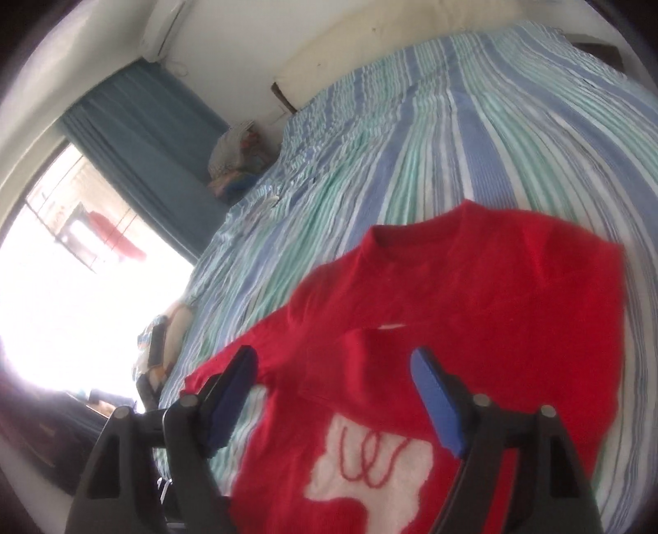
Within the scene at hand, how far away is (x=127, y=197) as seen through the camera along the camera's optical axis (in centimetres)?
132.2

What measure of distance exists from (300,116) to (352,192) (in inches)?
47.92

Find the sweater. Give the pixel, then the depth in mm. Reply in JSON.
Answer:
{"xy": [473, 312], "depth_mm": 186}

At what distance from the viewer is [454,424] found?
0.210 feet

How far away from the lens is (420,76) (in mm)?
732

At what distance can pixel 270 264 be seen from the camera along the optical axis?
523mm

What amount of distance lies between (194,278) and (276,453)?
94.0 centimetres

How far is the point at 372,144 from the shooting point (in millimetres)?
607

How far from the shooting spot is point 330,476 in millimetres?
180

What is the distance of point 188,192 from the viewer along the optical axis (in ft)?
5.296

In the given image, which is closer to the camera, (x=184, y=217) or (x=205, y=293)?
(x=205, y=293)

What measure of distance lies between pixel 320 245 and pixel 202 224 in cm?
160.5

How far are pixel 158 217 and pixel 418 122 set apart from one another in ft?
5.768

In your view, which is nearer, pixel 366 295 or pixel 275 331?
pixel 366 295

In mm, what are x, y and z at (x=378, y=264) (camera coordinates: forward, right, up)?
(286, 54, 22)

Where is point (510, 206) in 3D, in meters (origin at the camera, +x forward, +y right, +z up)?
(0.208, 0.189, 0.081)

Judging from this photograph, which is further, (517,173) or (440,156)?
(440,156)

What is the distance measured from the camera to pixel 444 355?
0.600 ft
